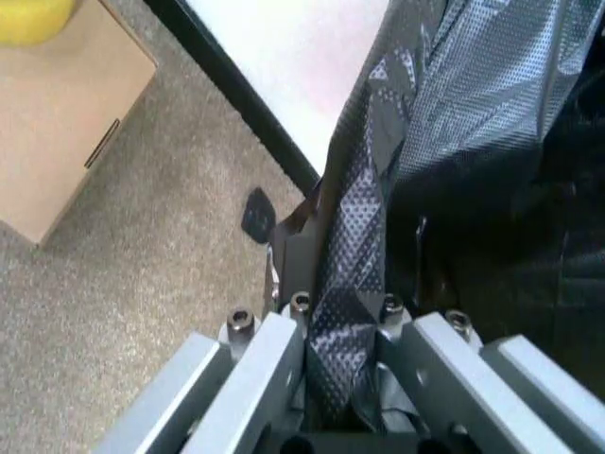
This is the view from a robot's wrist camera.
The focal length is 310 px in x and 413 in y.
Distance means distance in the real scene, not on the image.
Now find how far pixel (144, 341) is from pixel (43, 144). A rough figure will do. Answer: 0.18 metres
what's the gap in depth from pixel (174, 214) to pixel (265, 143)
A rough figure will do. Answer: 0.10 metres
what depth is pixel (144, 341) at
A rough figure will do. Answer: 0.36 metres
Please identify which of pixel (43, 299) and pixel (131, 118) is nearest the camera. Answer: Pixel (43, 299)
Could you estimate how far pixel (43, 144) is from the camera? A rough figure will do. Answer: 0.26 metres
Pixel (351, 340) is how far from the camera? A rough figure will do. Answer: 0.09 metres
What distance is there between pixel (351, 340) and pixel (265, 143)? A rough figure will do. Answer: 0.43 metres
